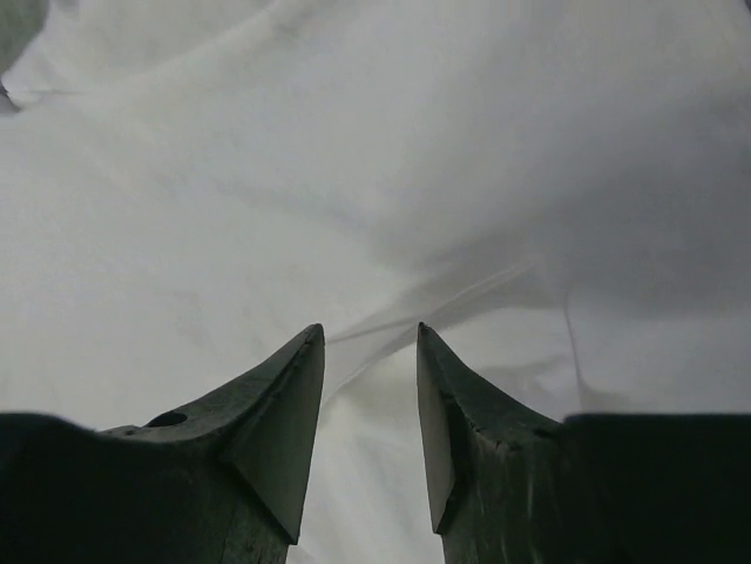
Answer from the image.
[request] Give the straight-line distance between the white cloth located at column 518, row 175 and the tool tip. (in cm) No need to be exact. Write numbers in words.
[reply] seven centimetres
